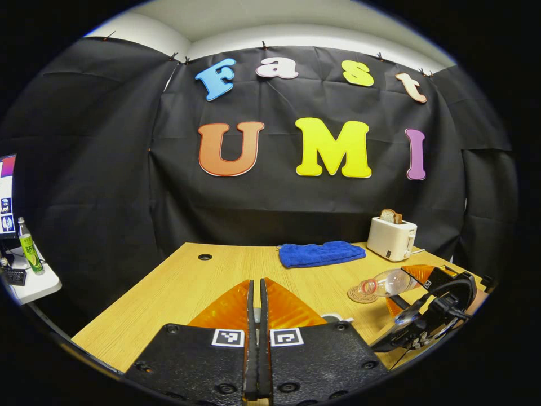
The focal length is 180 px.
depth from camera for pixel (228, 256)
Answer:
approximately 62.0 centimetres
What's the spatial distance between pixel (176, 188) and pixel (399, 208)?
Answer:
approximately 104.8 centimetres
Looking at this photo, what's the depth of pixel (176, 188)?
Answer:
approximately 72.3 centimetres
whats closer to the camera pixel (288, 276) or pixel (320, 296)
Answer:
pixel (320, 296)
